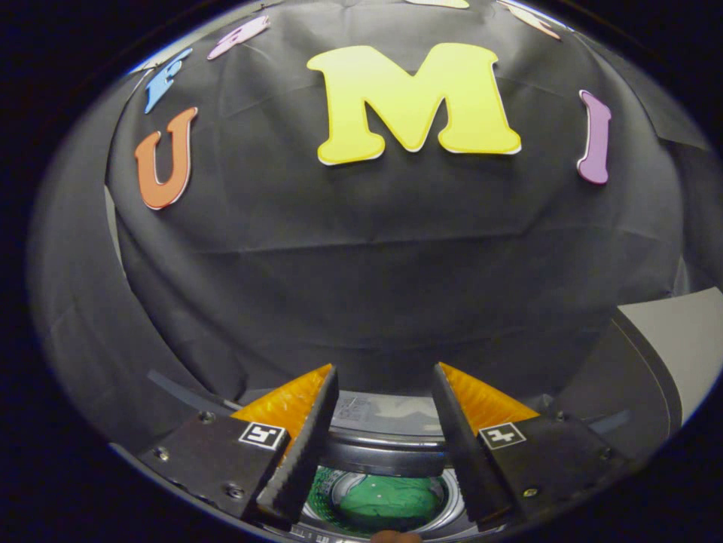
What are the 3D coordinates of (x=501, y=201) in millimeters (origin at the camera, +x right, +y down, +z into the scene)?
(254, -151, 377)

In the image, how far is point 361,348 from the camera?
0.60 m

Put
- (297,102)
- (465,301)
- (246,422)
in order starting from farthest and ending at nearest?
1. (465,301)
2. (297,102)
3. (246,422)

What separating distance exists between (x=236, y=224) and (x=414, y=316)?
1.537ft

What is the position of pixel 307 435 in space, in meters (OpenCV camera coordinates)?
(-0.025, 0.075, 0.074)

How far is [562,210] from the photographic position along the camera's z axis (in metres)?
0.35

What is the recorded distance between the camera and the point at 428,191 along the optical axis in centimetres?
39.4

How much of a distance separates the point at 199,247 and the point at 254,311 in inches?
9.99

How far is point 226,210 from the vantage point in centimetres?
47.3

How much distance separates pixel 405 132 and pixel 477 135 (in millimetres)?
127

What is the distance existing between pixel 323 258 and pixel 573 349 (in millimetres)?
797

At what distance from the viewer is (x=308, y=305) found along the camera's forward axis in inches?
22.13

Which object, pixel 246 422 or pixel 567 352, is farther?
pixel 567 352

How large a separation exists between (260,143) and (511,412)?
55.4 centimetres

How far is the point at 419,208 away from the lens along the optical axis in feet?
1.35

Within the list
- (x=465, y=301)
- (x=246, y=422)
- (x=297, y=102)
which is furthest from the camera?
(x=465, y=301)

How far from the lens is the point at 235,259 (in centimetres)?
53.5

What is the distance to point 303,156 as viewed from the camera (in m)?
0.39

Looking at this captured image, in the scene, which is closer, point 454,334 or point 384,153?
point 384,153

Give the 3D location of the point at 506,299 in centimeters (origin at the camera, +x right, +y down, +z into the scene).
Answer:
(32.3, 7.1, 47.1)

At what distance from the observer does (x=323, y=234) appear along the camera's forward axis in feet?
1.54

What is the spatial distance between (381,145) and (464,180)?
0.16 meters
